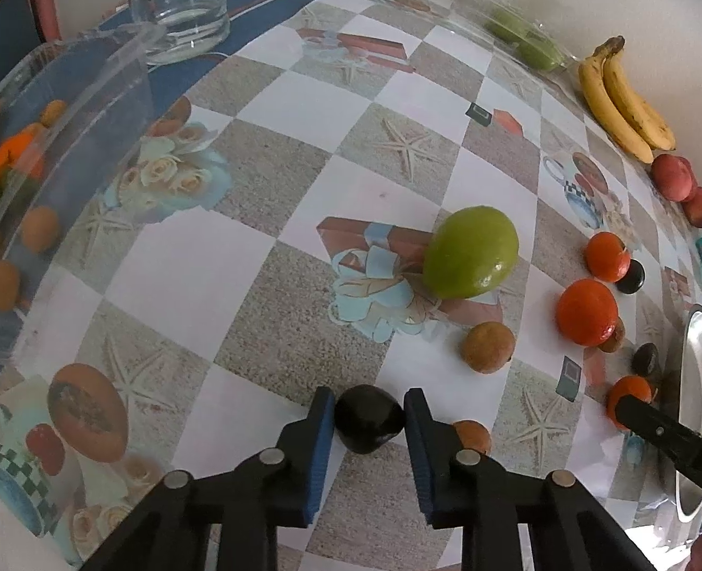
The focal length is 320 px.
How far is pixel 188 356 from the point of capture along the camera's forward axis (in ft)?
0.40

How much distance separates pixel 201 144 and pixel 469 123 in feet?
0.60

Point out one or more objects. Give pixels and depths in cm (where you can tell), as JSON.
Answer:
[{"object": "small dark plum", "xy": [369, 416], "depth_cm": 10.9}, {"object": "green mango", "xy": [469, 253], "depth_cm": 12.9}, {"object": "clear plastic box", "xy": [11, 164]}]

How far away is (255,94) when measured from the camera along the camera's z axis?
176mm

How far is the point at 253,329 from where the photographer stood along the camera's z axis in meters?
0.13

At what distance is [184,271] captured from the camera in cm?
13.3

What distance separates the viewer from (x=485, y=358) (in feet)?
0.42

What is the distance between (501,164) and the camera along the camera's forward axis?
200 mm

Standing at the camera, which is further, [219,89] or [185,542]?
[219,89]

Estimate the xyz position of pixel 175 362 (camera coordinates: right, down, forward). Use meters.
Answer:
(-0.076, 0.031, 0.120)

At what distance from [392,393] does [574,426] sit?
125mm

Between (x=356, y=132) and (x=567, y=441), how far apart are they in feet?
0.75

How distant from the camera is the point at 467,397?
0.461 feet

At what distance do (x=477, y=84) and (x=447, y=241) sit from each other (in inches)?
7.97

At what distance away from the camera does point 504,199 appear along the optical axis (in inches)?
7.40

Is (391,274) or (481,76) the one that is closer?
(391,274)

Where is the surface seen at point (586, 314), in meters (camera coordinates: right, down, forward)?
(0.130, 0.014, 0.142)

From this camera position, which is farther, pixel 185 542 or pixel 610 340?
pixel 610 340
